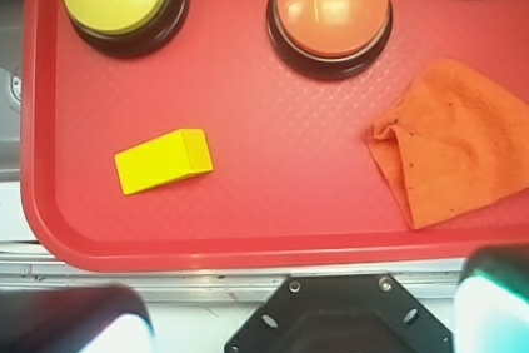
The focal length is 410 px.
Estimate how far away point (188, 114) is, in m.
0.288
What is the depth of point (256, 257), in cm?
27.4
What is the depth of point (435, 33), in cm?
29.6
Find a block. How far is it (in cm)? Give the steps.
Location: (161, 160)
Edge pixels: (118, 172), (208, 146)
Apparent size = sqrt((208 - 118)**2 + (172 - 146)**2) = 94 px
Physical size ~ 6.4 cm
Depth = focal length * physical size / apparent size = 410 * 6.4 / 94 = 27.9 cm
